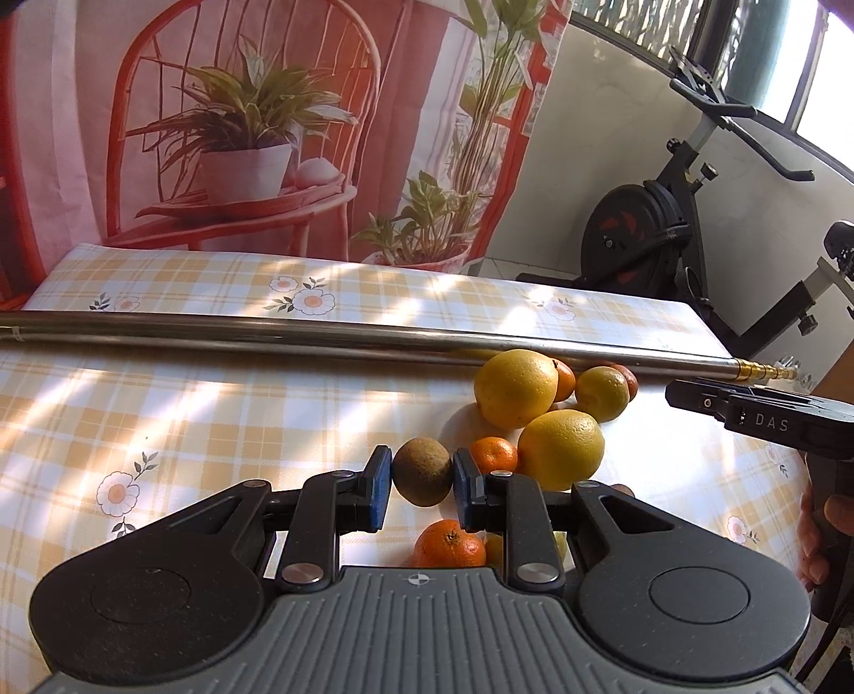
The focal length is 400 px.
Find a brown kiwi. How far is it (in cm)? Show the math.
Pixel: (422, 479)
Edges: (422, 437), (422, 506)
Span in pixels = 506 - 437 = 69 px
Actual span ~ 2.5 cm
Depth = focal length * actual span / span in pixels = 400 * 2.5 / 69 = 14.5 cm
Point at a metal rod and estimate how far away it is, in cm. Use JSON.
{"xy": [321, 337], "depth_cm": 28.2}
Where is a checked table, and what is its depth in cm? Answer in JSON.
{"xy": [214, 417], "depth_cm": 23.8}
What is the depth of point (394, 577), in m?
0.059
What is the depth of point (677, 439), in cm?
32.0
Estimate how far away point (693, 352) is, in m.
0.447
